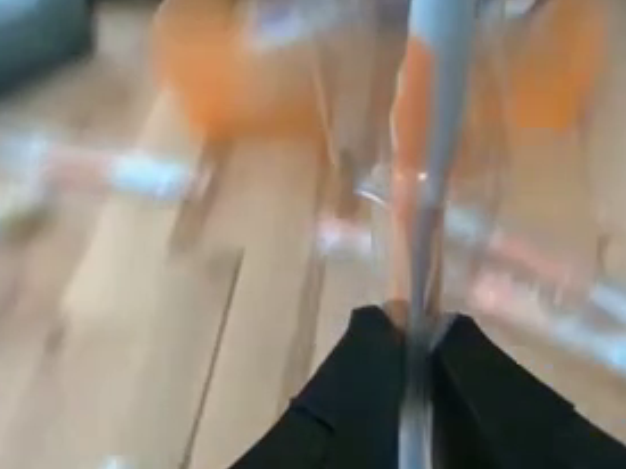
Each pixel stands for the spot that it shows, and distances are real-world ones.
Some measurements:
Please give distance of the point at <508, 395> from the point at <501, 404>. Tell me briefly.

It comes to 0.1 in.

quick q: the point at <306, 160> under 7 in from the cam? (Y/N)

N

Say how far the point at <35, 237> is from the point at <92, 328>. Tell me briefly.

The distance is about 3.2 in.

How far into the scene is the point at <383, 467>, counting from the camera? Tell me briefly.

Roughly 2.5 in.

For this image, determine the depth of the point at <501, 404>. Tell me briefly.

Roughly 3.0 in from the viewpoint.

Can you tell me whether the point at <508, 395> or the point at <383, 260> is closer to the camera? Tell me briefly.

The point at <508, 395> is closer to the camera.

depth from camera for the point at <35, 237>
Tell me briefly.

About 16.1 in.

If I'm looking through this camera, how far away is the point at <92, 328>? Tell me briefly.

14.1 in or so.

